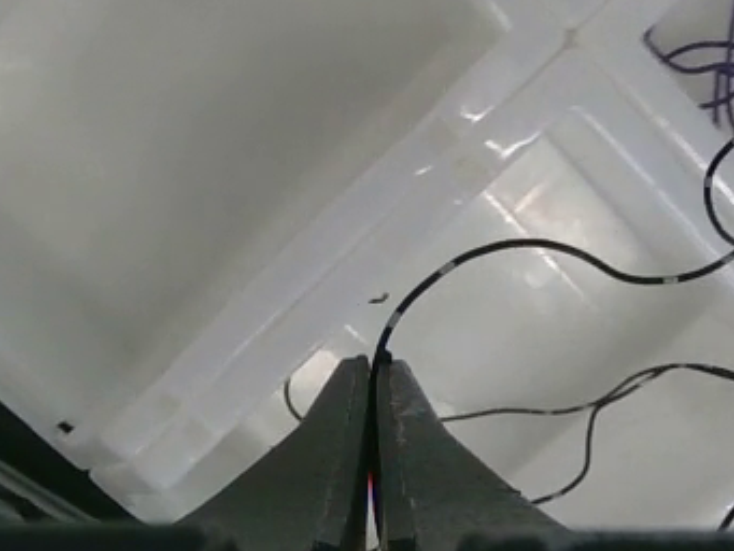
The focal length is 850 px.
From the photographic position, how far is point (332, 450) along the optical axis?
0.324 ft

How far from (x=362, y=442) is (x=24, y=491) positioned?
0.228 metres

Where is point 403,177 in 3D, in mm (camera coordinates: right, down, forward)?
(8, -22, 186)

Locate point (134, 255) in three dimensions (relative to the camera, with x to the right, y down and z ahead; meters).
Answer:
(-0.073, -0.006, 0.267)

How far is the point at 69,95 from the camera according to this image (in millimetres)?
256

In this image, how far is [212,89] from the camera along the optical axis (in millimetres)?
255

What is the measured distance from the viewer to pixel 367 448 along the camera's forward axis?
0.342ft

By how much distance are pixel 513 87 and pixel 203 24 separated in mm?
110

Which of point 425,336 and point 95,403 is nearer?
point 95,403

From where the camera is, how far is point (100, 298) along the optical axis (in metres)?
0.268

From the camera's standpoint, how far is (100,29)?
0.822ft

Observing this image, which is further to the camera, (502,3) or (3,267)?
(3,267)

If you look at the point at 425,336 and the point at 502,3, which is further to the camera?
the point at 425,336

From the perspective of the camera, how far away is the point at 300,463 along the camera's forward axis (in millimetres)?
95

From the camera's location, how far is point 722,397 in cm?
24.1
